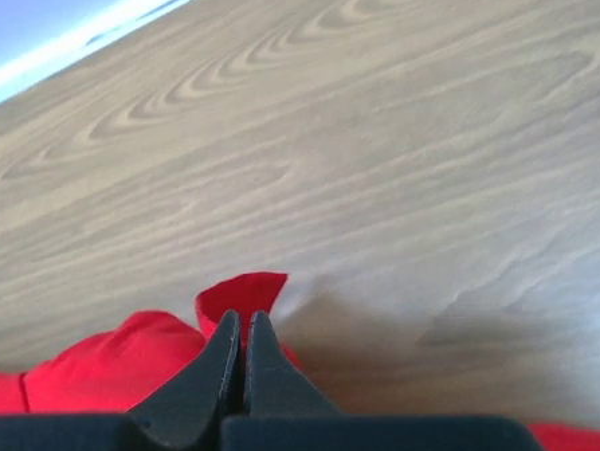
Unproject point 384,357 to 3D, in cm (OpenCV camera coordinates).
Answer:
(4.0, 6.3, 25.0)

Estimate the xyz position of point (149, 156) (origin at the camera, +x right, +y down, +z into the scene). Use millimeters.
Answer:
(-96, -44, 335)

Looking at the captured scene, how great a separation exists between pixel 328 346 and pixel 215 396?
182 mm

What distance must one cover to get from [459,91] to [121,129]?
0.703 feet

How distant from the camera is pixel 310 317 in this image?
0.269 metres

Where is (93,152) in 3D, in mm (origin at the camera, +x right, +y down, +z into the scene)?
(-142, -50, 356)

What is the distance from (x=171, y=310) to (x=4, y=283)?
15.1 centimetres

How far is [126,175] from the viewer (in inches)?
13.35

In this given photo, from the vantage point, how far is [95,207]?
0.344m

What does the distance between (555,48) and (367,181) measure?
0.103m

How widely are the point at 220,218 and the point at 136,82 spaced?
0.123 m

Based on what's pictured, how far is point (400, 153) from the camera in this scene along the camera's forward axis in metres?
0.269

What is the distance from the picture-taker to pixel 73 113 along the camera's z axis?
1.221ft

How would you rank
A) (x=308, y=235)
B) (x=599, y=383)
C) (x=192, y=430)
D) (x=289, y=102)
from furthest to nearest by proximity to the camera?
(x=289, y=102), (x=308, y=235), (x=599, y=383), (x=192, y=430)

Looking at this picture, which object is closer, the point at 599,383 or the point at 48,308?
the point at 599,383

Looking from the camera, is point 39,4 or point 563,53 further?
point 39,4

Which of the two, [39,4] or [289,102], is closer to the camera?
[289,102]

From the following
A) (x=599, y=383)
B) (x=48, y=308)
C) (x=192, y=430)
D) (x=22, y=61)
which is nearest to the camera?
(x=192, y=430)

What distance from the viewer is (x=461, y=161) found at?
257 mm

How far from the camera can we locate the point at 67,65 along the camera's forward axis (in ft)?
1.264

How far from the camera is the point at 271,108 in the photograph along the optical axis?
305 millimetres

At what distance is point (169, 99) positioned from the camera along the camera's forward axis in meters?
0.338

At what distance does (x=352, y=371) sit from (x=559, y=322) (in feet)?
0.306
